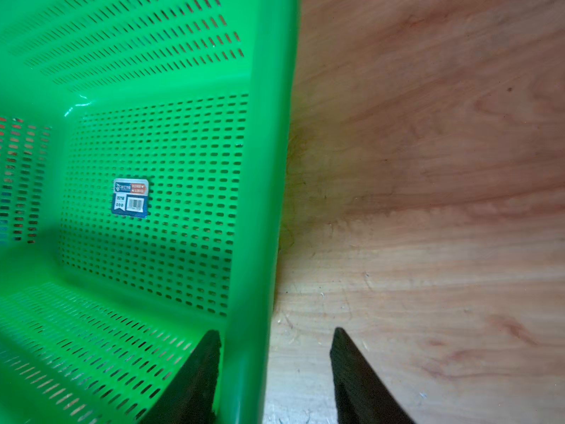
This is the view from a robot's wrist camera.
### How far is the spot at pixel x=28, y=142 from where the picture was taken?
A. 248 mm B. 425 mm
A

### Next: the spot at pixel x=99, y=322 or the spot at pixel x=21, y=127, which is closer to the camera?
A. the spot at pixel x=99, y=322 B. the spot at pixel x=21, y=127
A

### distance camera the spot at pixel x=152, y=95
A. 231 mm B. 451 mm C. 60 mm D. 118 mm
A

### Give the 3D distance separating the spot at pixel x=468, y=176 and the spot at pixel x=376, y=255.
A. 132 mm B. 65 mm C. 535 mm D. 266 mm
B

### Estimate the true distance between the spot at pixel x=152, y=95 and the spot at pixel x=392, y=200.
A. 237 mm B. 351 mm
A

